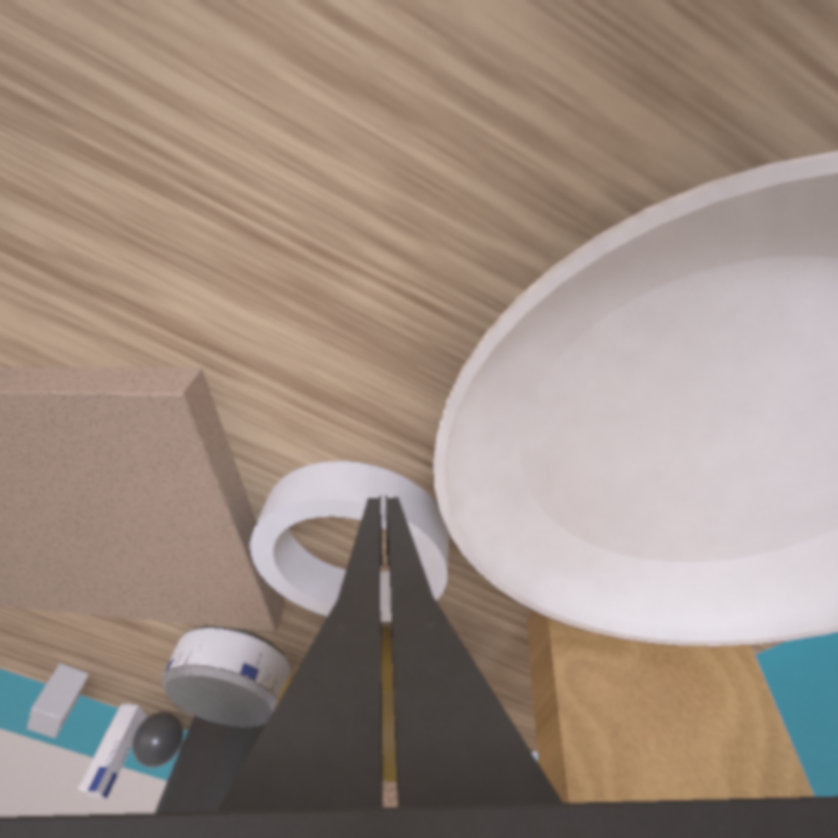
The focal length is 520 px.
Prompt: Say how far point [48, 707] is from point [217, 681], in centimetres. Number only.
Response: 19.3

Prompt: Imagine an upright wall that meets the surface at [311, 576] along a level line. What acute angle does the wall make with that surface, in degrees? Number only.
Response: 0

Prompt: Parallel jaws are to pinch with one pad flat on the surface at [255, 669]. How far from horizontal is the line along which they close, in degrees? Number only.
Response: 0

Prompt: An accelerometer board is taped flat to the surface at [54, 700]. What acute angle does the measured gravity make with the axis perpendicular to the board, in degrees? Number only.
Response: 90

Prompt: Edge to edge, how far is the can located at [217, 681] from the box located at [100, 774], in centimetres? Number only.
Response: 13.0

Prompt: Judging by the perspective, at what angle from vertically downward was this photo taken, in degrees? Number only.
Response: 39

